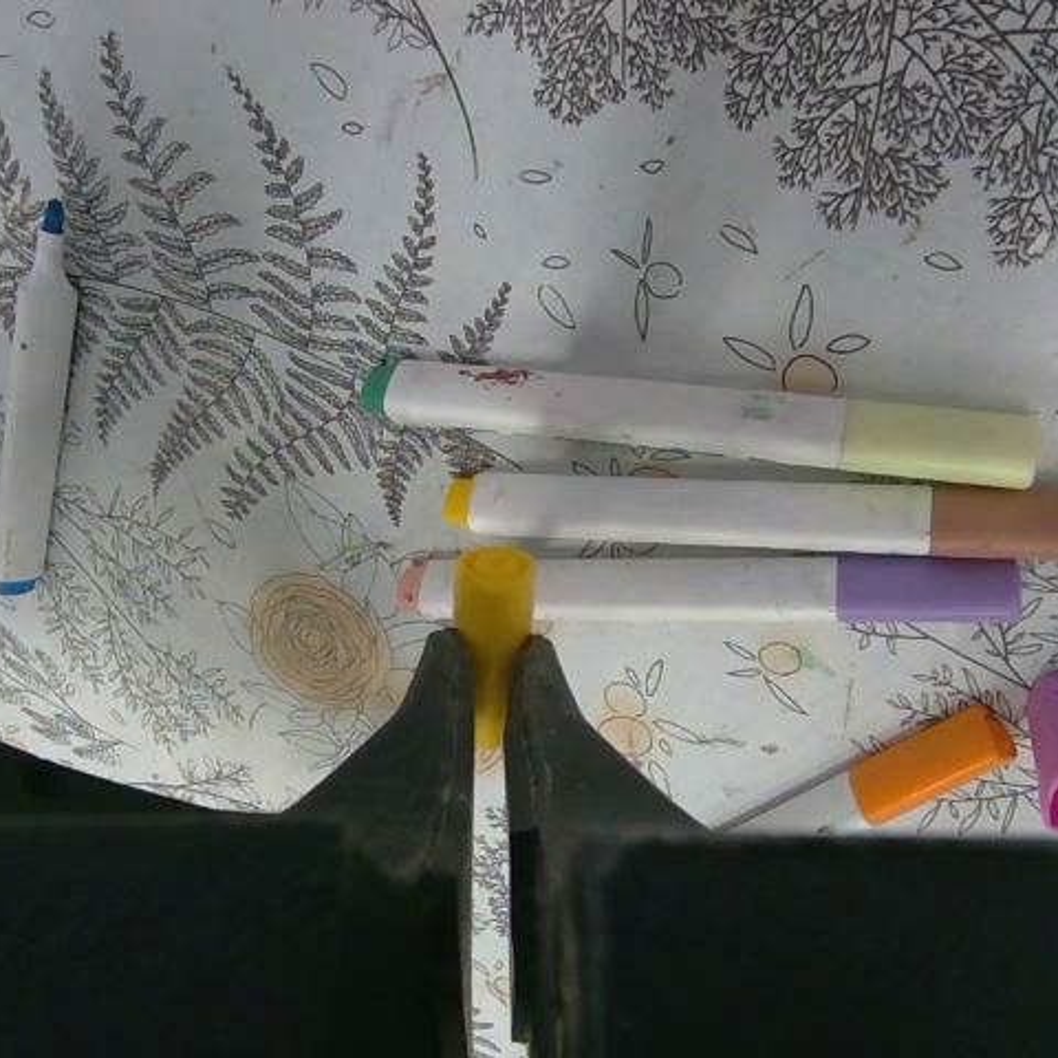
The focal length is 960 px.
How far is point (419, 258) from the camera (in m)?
0.19
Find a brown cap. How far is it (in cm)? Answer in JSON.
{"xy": [990, 523], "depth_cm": 16.1}
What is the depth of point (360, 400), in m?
0.20
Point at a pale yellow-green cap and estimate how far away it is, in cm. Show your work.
Pixel: (904, 441)
Opposite edges: (938, 482), (944, 412)
Size in the image = sqrt((944 - 938)^2 + (482 - 412)^2) = 70 px
Physical size ≈ 1.2 cm
Distance = focal length * physical size / size in the image = 960 * 1.2 / 70 = 16.5 cm
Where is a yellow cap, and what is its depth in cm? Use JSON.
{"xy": [497, 571], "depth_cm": 13.6}
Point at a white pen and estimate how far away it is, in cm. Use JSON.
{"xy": [42, 296], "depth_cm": 21.3}
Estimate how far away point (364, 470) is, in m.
0.21
